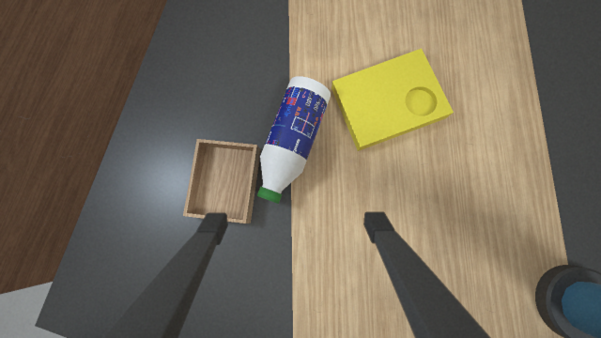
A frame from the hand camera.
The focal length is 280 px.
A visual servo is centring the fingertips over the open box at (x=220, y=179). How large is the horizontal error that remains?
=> Approx. 12.7 cm.
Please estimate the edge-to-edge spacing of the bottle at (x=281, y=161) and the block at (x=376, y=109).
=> Approx. 1.2 cm.
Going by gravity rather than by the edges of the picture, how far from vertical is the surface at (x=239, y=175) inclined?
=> Approx. 90 deg.
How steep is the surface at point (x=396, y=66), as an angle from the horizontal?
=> Approx. 0 deg.
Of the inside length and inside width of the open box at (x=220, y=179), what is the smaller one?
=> Approx. 7.6 cm.
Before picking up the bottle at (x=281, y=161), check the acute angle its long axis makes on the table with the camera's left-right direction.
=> Approx. 70 deg.
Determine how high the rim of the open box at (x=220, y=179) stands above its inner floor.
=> Approx. 2.4 cm.
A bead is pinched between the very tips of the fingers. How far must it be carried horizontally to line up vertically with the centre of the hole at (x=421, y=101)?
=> Approx. 22.1 cm.
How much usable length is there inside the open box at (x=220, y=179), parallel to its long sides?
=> Approx. 9.7 cm.
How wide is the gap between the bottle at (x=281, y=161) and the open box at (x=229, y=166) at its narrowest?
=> Approx. 0.8 cm.
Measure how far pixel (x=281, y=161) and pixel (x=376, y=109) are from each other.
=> Approx. 15.2 cm.
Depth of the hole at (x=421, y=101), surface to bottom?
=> Approx. 1.0 cm.
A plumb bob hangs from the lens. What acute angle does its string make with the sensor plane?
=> Approx. 80 deg.
